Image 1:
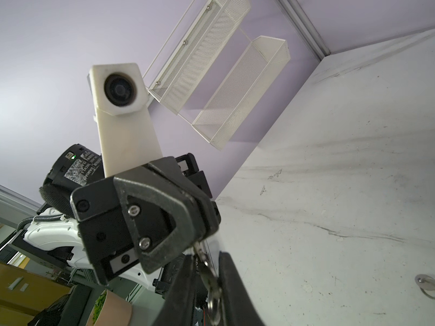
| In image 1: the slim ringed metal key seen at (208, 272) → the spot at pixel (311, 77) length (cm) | 72 |
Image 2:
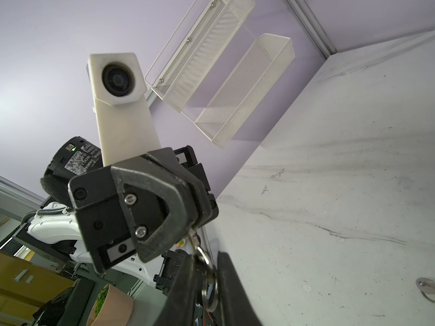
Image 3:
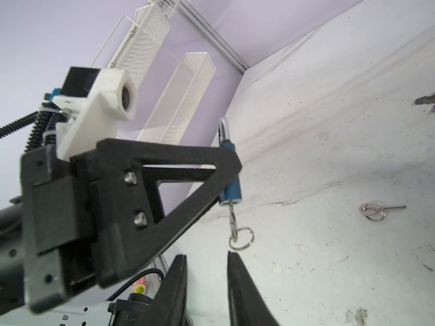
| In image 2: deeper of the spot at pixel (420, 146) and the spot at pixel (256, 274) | spot at pixel (256, 274) |
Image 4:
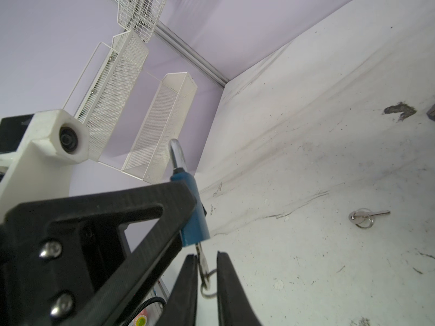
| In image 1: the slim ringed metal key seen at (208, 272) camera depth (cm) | 8 |
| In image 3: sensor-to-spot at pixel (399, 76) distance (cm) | 28 |
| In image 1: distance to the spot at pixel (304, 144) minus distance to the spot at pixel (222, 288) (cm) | 43 |
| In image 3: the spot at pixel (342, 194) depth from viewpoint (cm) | 26 |
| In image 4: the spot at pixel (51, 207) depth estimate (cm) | 8 |
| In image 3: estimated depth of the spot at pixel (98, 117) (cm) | 13 |
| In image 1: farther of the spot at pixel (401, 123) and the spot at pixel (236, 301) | spot at pixel (401, 123) |
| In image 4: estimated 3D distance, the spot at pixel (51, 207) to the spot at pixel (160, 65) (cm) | 68 |
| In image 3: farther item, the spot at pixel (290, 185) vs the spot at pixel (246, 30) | spot at pixel (246, 30) |
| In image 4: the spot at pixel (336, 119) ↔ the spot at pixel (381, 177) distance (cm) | 11 |
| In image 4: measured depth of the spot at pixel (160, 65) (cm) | 65 |
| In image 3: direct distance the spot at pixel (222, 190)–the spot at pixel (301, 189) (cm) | 25 |
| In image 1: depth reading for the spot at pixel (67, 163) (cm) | 18 |
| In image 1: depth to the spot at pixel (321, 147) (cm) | 46 |
